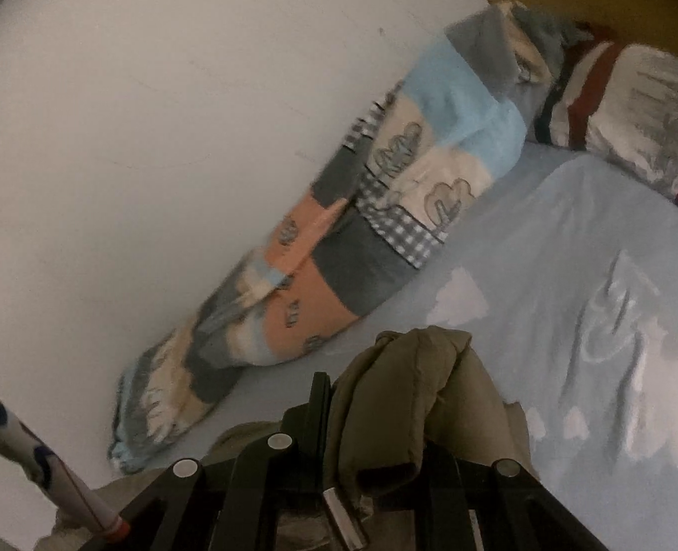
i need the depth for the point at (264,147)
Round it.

85 centimeters

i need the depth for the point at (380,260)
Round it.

47 centimeters

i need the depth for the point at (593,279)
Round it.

25 centimeters

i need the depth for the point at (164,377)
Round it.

76 centimeters

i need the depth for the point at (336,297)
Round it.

50 centimeters

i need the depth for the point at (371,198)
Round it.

53 centimeters

